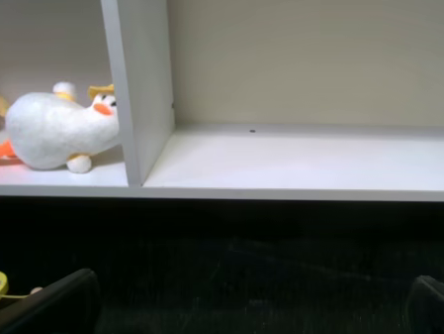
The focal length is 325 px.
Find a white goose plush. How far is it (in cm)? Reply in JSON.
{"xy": [58, 131], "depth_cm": 32.1}
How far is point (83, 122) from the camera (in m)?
0.32
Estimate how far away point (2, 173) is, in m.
0.33
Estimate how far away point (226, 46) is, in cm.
43.7
